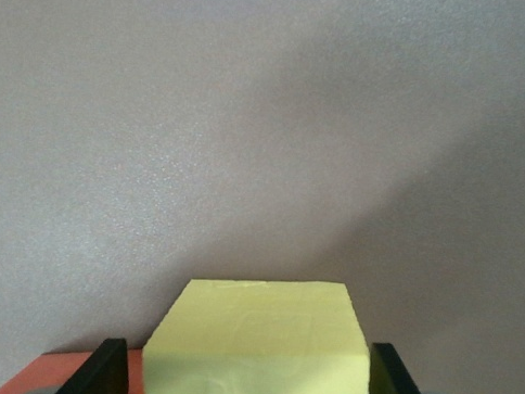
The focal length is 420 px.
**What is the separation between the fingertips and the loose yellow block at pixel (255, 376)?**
5.0 cm

